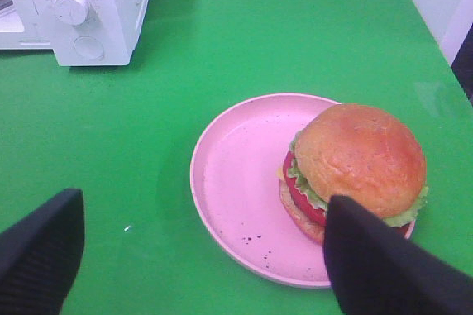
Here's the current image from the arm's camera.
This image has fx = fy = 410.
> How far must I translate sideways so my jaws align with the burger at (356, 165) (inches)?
Right by 4.4 inches
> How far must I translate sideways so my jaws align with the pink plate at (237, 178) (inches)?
Right by 1.3 inches
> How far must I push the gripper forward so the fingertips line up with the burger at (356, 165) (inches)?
6.7 inches
